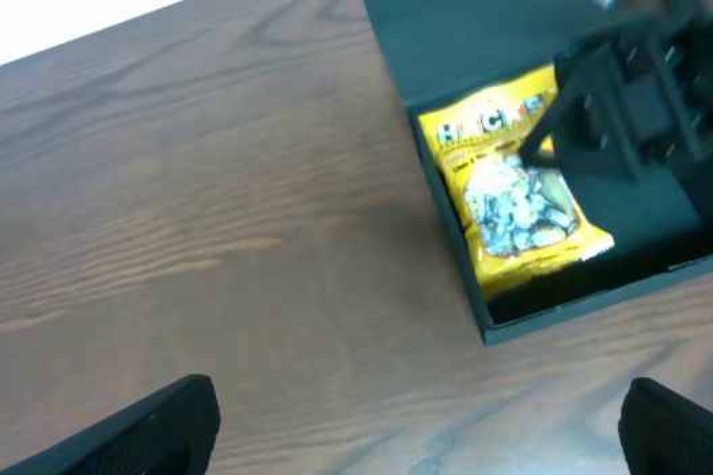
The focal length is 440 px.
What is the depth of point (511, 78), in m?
0.354
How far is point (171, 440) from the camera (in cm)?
7.9
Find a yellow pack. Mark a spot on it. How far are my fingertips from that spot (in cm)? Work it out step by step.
Where the fingertips would meet: pixel (411, 401), depth ≈ 9.5 cm
Yellow pack: pixel (530, 232), depth ≈ 33.9 cm
Ahead = object depth − fingertip depth = 33.9 − 9.5 = 24.4 cm
Right of the fingertips ≈ 8.9 cm
Down from the fingertips ≈ -4.3 cm
Distance = √(ahead² + right² + down²) = √(24.4² + 8.9² + (-4.3)²) = 26.3 cm
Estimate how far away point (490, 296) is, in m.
0.353
